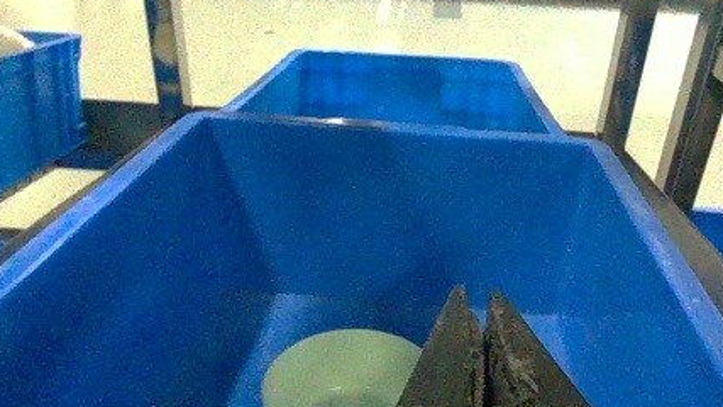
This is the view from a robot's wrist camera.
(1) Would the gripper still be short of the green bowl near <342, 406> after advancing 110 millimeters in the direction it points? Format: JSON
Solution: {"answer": true}
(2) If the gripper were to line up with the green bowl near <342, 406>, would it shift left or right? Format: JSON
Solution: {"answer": "left"}
